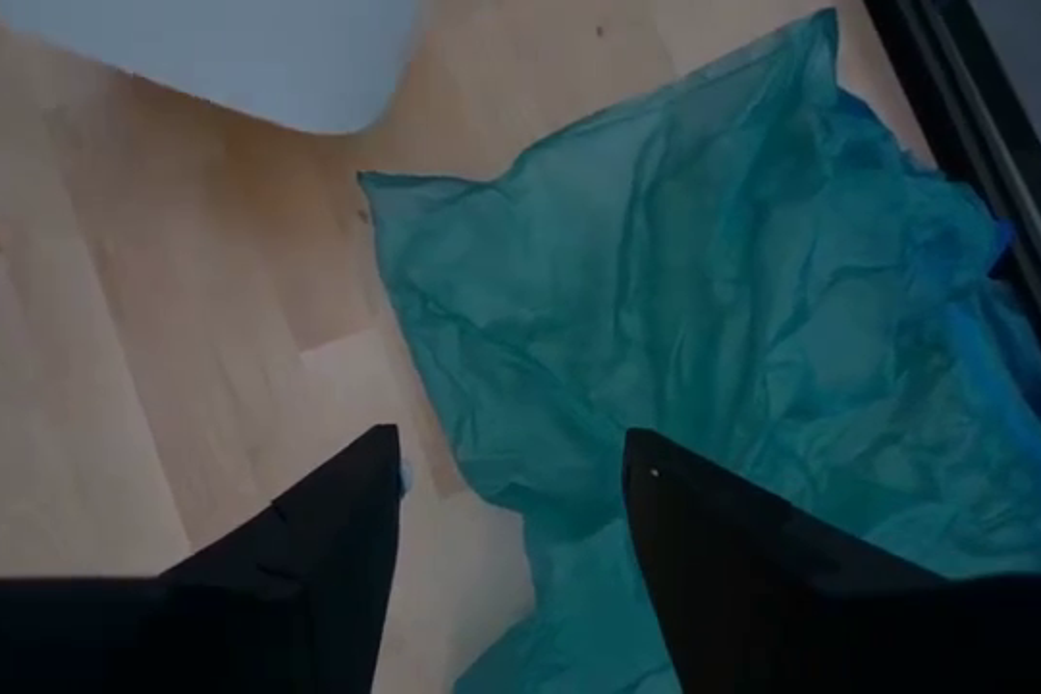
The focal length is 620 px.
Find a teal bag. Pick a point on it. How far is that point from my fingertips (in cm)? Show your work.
Where the fingertips would meet: pixel (530, 451), depth ≈ 10.9 cm
Teal bag: pixel (704, 280), depth ≈ 29.3 cm
Forward = object depth − fingertip depth = 29.3 − 10.9 = 18.4 cm
Right of the fingertips ≈ 10.1 cm
Down from the fingertips ≈ -5.0 cm
Total distance = √(forward² + right² + down²) = √(18.4² + 10.1² + (-5.0)²) = 21.6 cm
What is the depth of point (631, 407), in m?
0.312
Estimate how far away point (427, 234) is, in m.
0.313
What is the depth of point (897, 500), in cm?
30.1
